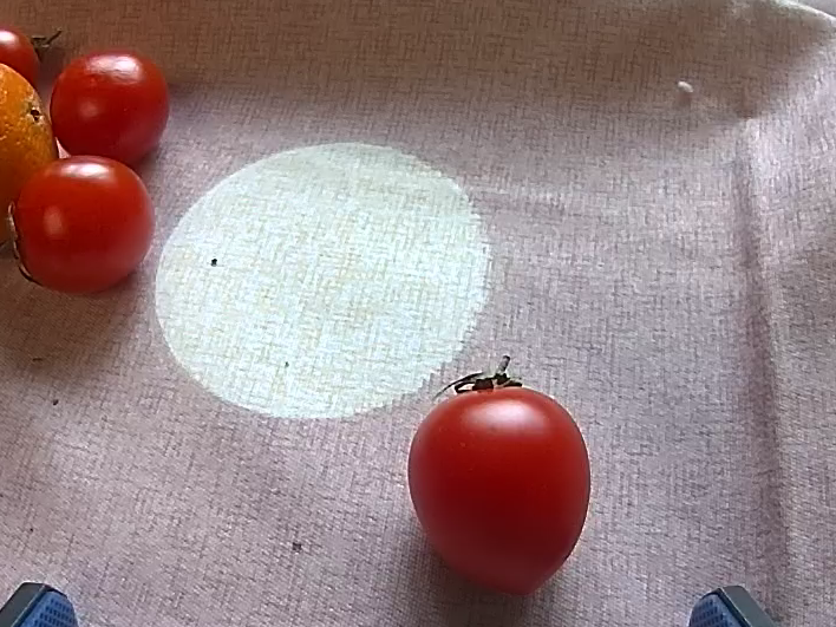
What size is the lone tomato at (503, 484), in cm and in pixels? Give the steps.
Actual size ~ 2.9 cm
Edge pixels: (424, 418), (575, 545)
Size in the image = sqrt((575 - 424)**2 + (545 - 418)**2) = 197 px
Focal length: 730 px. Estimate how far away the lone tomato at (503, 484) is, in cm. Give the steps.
Distance from the camera = focal length * actual size / size in the image = 730 * 2.9 / 197 = 10.7 cm
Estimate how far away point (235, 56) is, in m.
0.165
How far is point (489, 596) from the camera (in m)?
0.111
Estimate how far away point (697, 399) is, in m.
0.123
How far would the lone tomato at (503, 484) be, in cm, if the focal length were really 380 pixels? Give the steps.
Distance from the camera = focal length * actual size / size in the image = 380 * 2.9 / 197 = 5.6 cm
